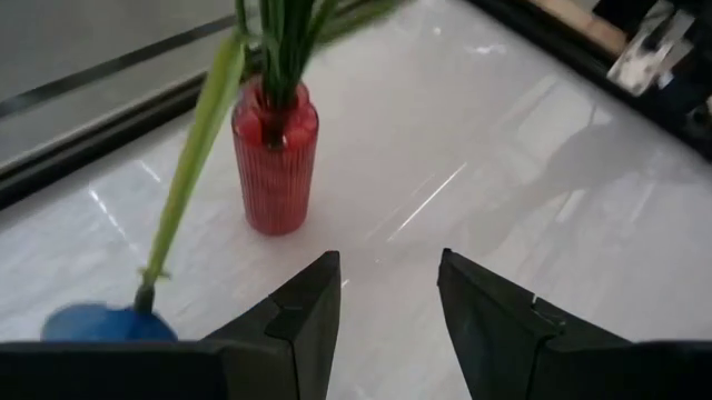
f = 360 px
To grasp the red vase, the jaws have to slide left.
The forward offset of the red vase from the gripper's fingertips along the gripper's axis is 0.113 metres.
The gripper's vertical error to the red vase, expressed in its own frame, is 0.003 metres up.
